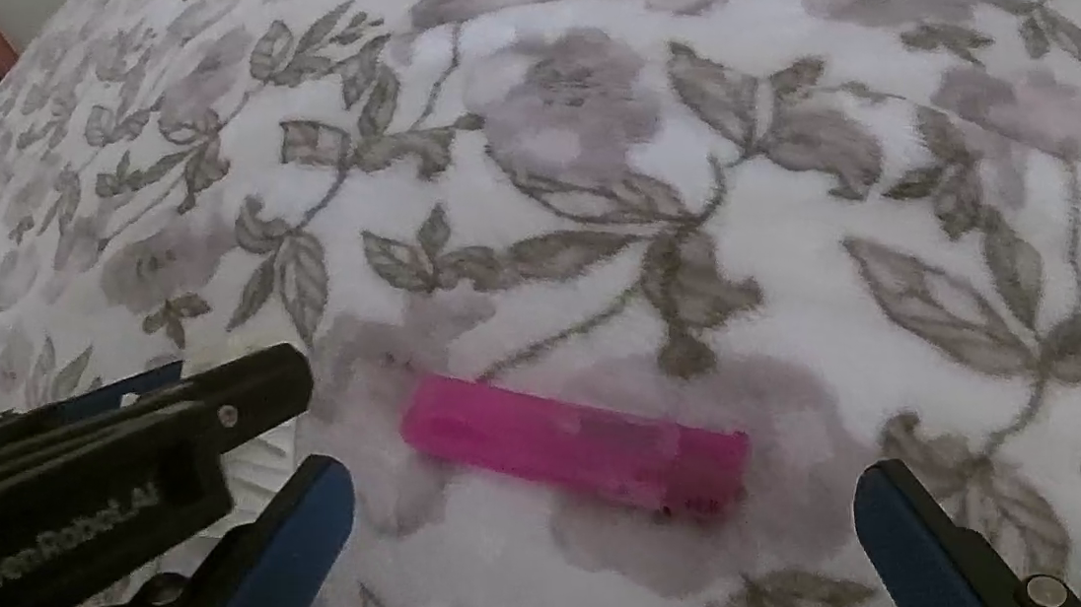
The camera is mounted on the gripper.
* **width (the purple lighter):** 1.9 centimeters
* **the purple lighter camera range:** 13.0 centimeters
